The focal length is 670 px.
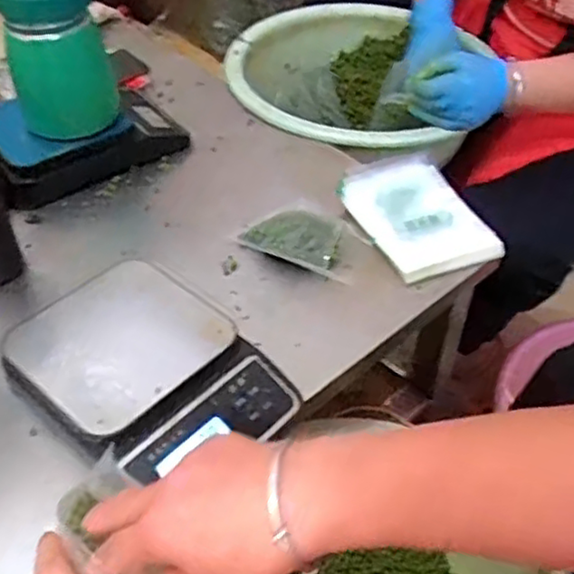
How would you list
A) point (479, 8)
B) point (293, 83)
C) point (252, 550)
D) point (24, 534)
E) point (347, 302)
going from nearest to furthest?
1. point (252, 550)
2. point (24, 534)
3. point (347, 302)
4. point (293, 83)
5. point (479, 8)

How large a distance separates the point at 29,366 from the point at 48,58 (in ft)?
1.165

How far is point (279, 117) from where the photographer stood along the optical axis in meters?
0.864

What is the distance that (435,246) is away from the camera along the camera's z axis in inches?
26.31

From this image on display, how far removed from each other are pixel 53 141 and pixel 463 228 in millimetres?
468

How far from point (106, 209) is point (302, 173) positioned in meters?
0.225

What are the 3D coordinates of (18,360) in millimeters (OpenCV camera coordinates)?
(-209, 57, 527)

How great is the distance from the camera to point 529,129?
857mm

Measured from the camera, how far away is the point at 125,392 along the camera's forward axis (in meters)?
0.507

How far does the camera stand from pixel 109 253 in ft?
2.341

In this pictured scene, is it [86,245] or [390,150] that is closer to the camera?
[86,245]

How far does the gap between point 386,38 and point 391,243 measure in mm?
538

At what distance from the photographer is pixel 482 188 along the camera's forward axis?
86.6 cm

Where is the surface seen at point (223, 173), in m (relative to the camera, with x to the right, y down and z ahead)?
(-0.074, -0.131, 0.780)

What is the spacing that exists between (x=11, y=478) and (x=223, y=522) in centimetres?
26.6

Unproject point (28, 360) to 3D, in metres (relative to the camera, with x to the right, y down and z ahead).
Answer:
(-0.201, 0.057, 0.526)

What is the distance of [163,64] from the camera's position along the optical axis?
0.959 meters

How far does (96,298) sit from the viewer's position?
57.9 cm

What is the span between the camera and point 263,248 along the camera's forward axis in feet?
2.223

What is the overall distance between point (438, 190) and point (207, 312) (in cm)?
30.5

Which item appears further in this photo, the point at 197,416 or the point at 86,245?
the point at 86,245

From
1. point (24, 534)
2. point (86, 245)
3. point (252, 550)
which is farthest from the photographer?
point (86, 245)
